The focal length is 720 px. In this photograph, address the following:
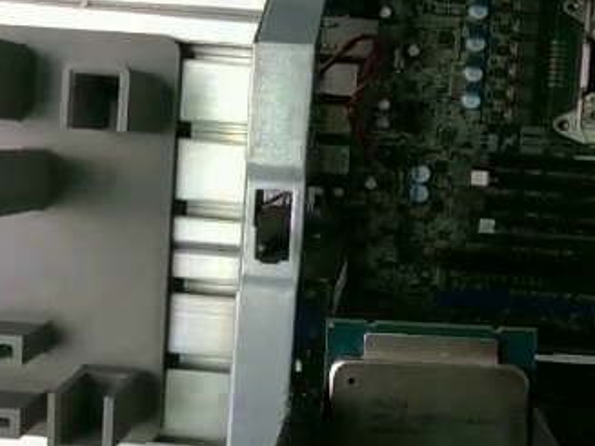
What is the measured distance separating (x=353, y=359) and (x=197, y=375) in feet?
0.794

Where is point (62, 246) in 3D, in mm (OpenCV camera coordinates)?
(-117, 11, 382)

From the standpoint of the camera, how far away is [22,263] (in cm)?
38.6

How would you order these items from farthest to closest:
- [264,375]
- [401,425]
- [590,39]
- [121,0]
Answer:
[121,0] > [590,39] > [264,375] > [401,425]

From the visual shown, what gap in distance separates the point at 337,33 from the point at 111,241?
0.158m

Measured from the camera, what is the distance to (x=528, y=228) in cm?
33.4

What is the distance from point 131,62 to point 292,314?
0.212 metres

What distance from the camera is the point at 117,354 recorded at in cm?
38.5

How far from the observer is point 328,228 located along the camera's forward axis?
1.102 ft

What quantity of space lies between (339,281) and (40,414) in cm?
18.6

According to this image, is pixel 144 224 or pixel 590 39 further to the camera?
pixel 144 224

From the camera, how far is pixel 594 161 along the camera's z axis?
0.326m

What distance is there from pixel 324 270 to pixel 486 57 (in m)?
0.139

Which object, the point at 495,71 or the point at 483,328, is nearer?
the point at 483,328

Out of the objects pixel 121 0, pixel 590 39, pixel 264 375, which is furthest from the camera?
pixel 121 0

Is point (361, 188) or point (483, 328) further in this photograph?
point (361, 188)

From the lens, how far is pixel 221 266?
0.376 m

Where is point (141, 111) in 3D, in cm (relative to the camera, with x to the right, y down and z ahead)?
(-7.3, -5.2, 34.7)

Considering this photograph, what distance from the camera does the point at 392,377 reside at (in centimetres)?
15.5

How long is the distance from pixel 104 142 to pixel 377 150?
0.138 m

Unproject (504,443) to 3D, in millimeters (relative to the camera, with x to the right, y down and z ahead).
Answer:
(44, 47, 153)

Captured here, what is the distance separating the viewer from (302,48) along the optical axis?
191mm

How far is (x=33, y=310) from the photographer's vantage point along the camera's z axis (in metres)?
0.389
